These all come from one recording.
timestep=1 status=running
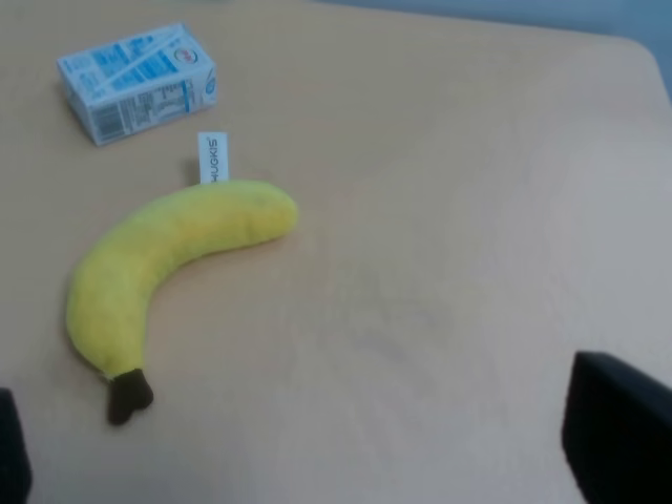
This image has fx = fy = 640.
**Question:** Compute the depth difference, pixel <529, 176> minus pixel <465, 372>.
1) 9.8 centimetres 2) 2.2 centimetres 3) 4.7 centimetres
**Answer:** 1

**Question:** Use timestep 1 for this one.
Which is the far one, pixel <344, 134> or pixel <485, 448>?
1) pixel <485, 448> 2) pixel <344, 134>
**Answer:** 2

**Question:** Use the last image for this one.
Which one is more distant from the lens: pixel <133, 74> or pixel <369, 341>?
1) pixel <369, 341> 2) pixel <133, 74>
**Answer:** 2

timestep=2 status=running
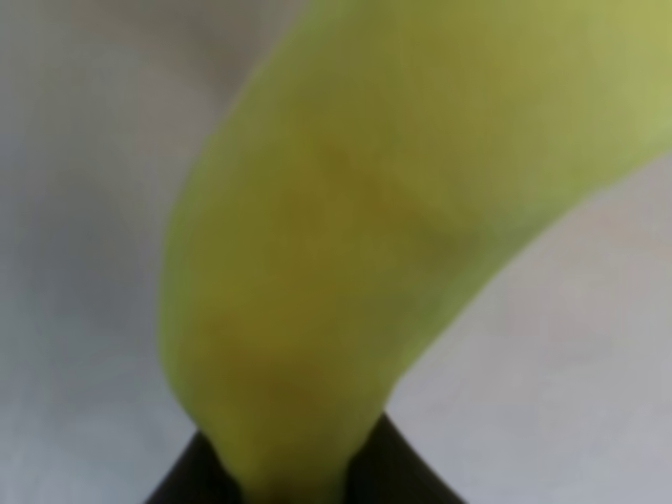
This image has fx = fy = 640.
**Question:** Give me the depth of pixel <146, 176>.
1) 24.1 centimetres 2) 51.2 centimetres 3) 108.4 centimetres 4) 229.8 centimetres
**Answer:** 1

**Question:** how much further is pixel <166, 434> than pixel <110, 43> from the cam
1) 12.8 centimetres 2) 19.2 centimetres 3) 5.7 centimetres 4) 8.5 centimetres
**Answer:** 3

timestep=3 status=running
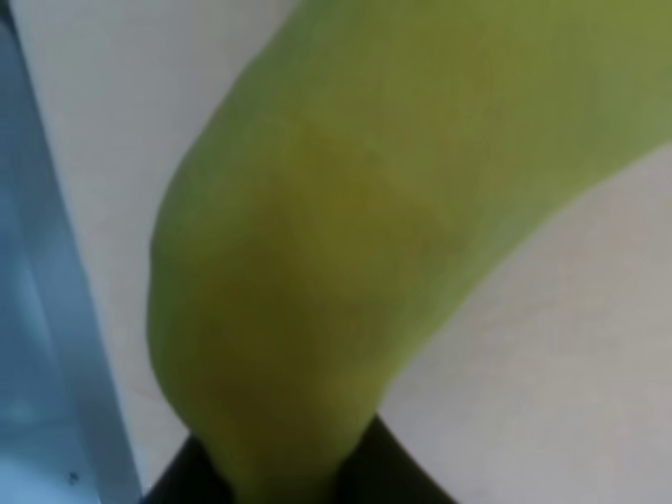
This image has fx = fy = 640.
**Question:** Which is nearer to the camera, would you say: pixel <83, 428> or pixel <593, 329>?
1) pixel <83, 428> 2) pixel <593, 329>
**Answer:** 2

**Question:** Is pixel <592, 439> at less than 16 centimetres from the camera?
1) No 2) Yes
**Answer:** 1

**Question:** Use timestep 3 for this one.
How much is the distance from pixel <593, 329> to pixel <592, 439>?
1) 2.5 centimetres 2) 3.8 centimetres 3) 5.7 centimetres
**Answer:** 3

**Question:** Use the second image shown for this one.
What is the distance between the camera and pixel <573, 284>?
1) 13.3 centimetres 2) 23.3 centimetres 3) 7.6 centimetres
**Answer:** 2

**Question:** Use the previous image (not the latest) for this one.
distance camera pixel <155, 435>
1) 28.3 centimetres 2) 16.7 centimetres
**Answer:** 1

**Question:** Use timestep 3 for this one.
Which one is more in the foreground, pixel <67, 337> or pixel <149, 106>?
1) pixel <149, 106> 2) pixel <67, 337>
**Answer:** 1

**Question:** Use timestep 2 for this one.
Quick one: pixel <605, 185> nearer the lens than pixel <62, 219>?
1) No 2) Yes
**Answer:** 2

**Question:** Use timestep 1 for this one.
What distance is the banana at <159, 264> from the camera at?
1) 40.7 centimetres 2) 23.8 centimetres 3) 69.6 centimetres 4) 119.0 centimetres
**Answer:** 1

